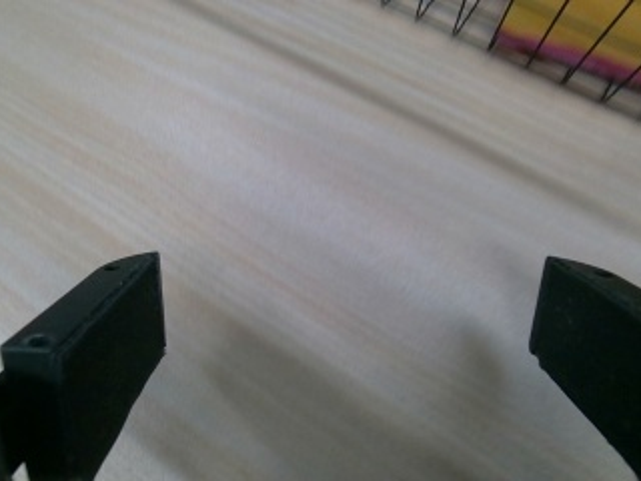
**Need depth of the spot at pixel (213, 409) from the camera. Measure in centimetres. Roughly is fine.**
11 cm

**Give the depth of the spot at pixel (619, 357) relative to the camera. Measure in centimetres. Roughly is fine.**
7 cm

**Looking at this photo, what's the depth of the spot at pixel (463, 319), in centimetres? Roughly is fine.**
12 cm

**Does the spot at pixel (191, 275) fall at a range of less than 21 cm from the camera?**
yes

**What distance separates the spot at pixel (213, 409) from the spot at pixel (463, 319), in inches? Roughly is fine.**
3 in

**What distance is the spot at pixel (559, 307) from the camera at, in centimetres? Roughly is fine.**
8 cm

